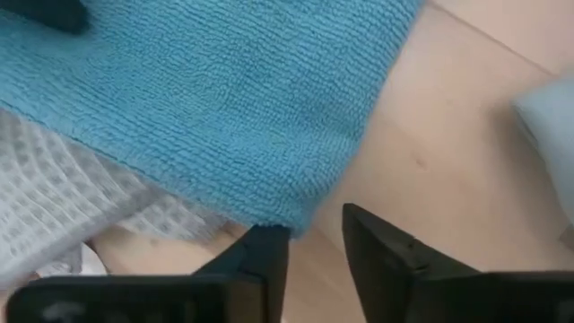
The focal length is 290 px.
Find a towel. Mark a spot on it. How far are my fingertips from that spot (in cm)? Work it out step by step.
Where the fingertips would meet: pixel (316, 212), depth ≈ 10.9 cm
Towel: pixel (216, 91), depth ≈ 11.1 cm
Ahead = object depth - fingertip depth = 11.1 - 10.9 = 0.2 cm
Right of the fingertips ≈ -3.8 cm
Down from the fingertips ≈ -4.6 cm
Distance = √(ahead² + right² + down²) = √(0.2² + (-3.8)² + (-4.6)²) = 6.0 cm
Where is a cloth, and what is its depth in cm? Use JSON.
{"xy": [543, 107], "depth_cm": 9.1}
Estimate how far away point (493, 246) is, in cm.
10.4
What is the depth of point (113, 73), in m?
0.11
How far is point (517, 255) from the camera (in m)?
0.10
